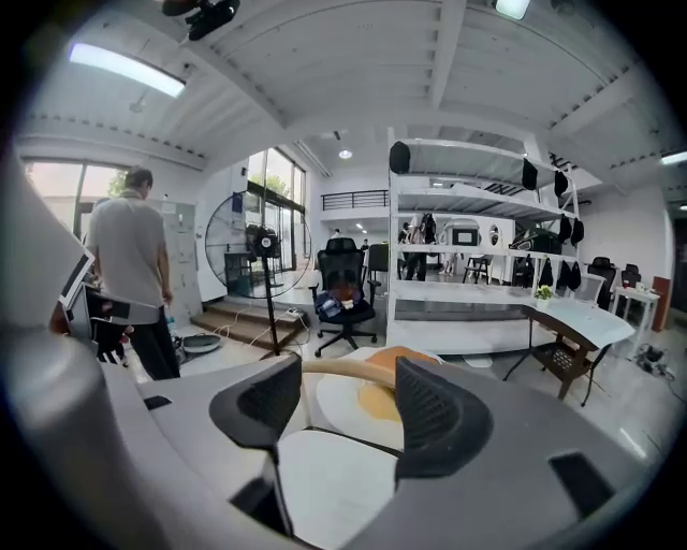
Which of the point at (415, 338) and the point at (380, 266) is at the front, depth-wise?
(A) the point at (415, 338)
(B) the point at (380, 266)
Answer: A
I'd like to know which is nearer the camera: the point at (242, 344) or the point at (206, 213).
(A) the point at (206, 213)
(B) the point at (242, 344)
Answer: B
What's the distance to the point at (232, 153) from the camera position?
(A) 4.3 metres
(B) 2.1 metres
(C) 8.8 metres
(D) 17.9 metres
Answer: B
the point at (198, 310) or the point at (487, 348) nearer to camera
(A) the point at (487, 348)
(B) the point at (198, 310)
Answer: A
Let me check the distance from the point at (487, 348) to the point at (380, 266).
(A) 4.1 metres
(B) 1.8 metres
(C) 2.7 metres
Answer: B
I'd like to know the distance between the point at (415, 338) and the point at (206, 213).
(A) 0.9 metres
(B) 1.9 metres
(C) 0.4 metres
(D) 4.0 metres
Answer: D
